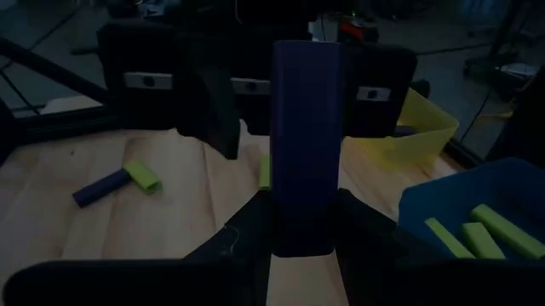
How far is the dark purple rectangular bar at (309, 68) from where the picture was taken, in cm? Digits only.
9.0
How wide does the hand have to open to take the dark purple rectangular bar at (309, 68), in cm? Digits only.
2.3
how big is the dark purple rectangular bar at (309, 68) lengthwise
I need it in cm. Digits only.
7.3
